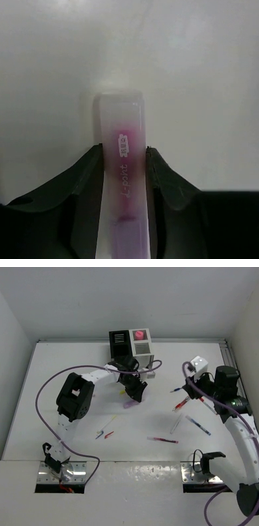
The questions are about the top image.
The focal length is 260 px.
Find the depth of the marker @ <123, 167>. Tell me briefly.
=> Estimated at 14.3 centimetres.
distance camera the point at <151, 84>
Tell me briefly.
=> About 15.7 centimetres from the camera.
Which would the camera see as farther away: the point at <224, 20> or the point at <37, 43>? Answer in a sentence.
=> The point at <224, 20>, it's more distant.
